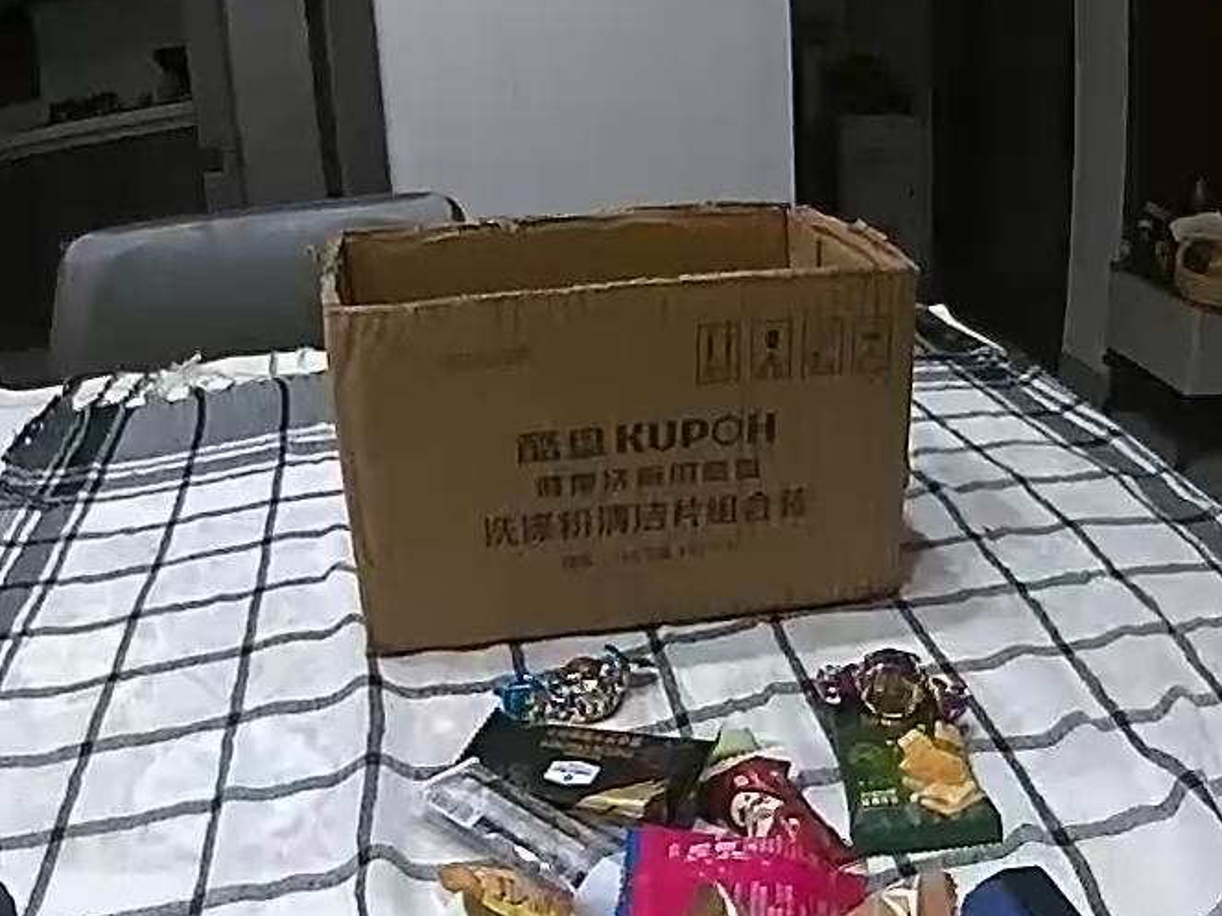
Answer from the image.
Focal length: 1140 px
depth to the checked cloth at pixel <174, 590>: 0.546 meters
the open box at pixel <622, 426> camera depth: 0.431 meters
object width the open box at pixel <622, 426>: 0.229 meters
